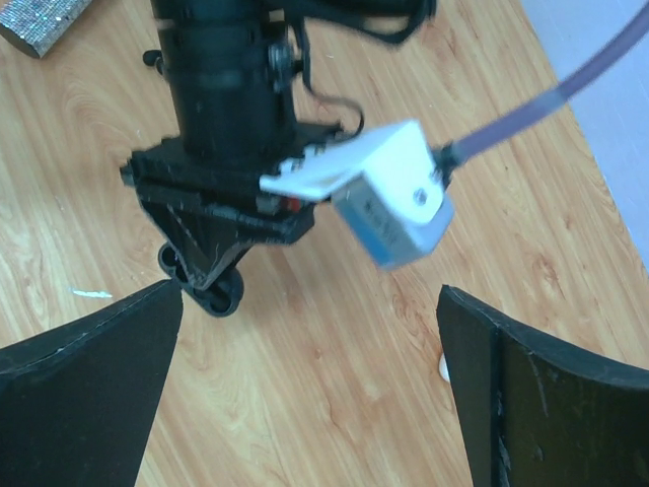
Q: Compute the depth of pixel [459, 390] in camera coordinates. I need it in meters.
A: 0.123
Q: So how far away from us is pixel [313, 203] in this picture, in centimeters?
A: 19.8
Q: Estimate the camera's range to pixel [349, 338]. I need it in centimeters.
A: 41.8
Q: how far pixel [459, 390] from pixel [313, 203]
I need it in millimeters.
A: 105
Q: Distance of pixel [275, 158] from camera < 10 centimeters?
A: no
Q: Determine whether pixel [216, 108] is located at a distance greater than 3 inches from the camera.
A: yes
